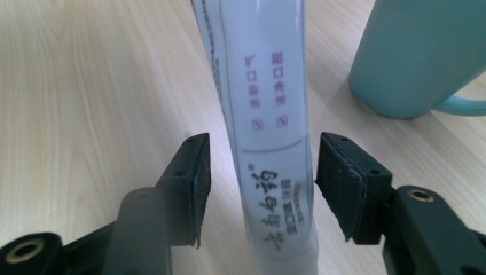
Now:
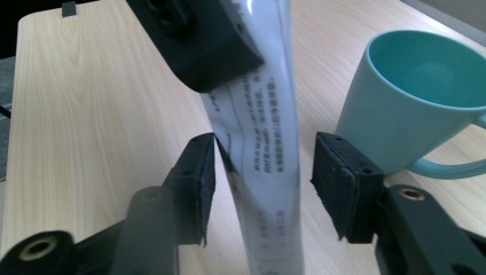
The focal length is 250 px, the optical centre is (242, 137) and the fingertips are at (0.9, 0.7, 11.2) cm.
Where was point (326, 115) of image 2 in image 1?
[339, 56]
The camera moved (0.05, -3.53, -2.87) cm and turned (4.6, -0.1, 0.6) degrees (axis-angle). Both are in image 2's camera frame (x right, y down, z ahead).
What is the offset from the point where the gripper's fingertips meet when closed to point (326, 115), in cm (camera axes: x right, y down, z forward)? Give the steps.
Same point in image 1: (339, 56)
Lens distortion: small
Without the rotation = (339, 56) rotated by (-4.6, 0.1, -0.6) degrees = (337, 77)
Disparity in y = 77 − 115 = -38 px
Pixels from centre = 77 − 137 = -60 px
Depth = (focal length × move down − pixels from centre × move ahead) ÷ disparity = (250 × (-3.53) − (-60) × (-2.87)) ÷ (-38) = (-882.5 − 172.2) ÷ (-38) = -1054.7 ÷ (-38) = 27.8 cm
Right of the camera = (x − centre x) × depth ÷ focal length = (326 − 242) × 27.8 ÷ 250 = 9.3 cm
Down from the camera = (y − centre y) × depth ÷ focal length = (115 − 137) × 27.8 ÷ 250 = -2.4 cm
From the fingertips = (right, down, depth) − fingertips = (9.3, -2.4, 27.8) − (0.9, 0.7, 11.2) = (8.4, -3.1, 16.6) cm
Would closing now pinch that exact spot? no
